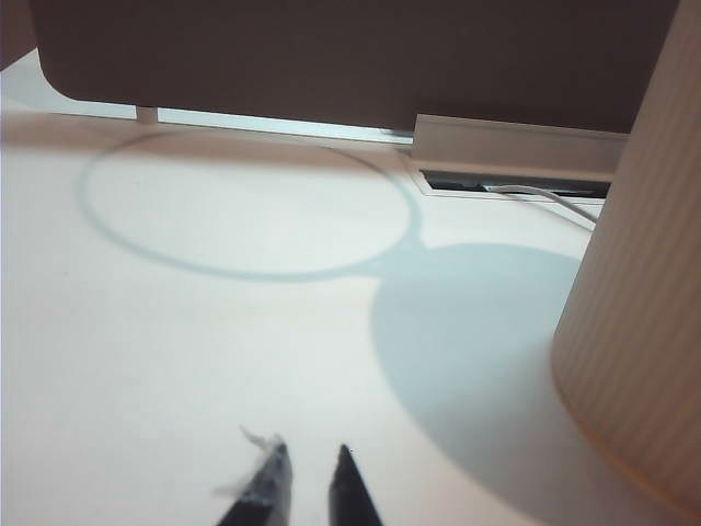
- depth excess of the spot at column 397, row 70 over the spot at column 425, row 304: 8.9 inches
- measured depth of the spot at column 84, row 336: 11.7 inches
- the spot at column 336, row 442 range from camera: 10.3 inches
